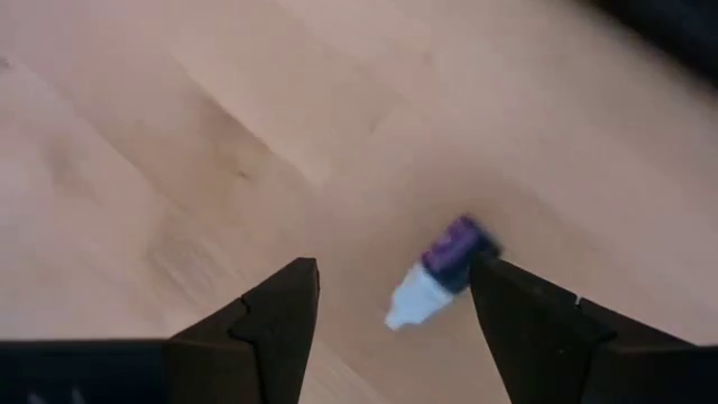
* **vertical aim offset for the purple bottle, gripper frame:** down: 14 mm
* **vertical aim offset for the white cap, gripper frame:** down: 24 mm
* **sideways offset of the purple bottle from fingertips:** right: 16 mm
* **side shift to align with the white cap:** right: 11 mm
